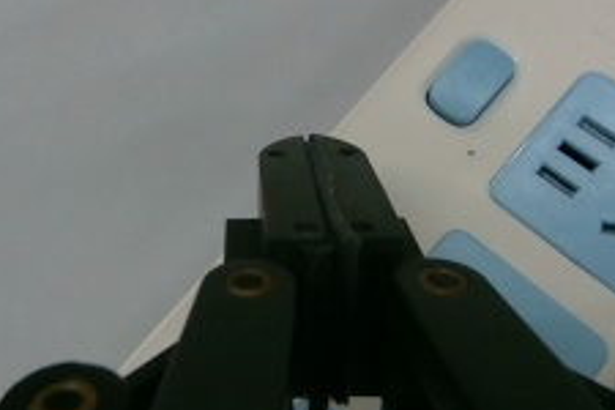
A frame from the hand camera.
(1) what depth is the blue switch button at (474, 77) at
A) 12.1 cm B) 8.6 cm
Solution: A
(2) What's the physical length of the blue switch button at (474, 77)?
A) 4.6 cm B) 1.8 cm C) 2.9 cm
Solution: B
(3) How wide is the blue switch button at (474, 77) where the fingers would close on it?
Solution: 1.1 cm.
